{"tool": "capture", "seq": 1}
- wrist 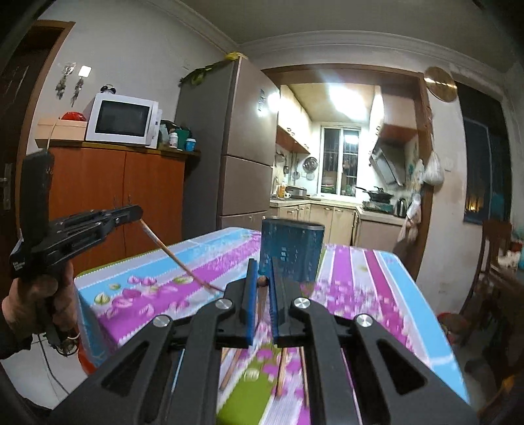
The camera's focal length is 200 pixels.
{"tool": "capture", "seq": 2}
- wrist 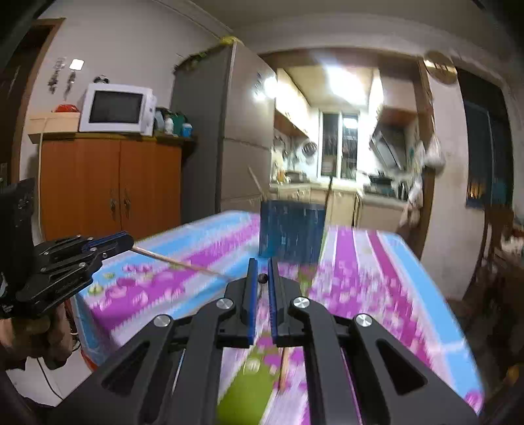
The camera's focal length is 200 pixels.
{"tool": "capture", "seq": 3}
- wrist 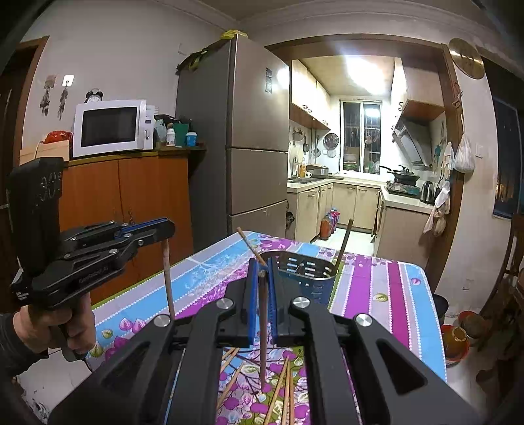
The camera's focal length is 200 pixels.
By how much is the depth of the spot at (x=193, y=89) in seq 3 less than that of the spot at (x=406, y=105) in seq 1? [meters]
0.26 m
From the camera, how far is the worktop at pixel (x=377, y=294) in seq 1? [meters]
approximately 0.39 m
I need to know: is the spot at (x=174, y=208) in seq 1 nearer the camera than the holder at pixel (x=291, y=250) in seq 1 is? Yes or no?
no
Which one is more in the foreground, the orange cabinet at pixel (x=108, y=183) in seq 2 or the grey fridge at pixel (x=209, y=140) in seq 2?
the orange cabinet
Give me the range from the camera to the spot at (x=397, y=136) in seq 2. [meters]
approximately 1.84 m
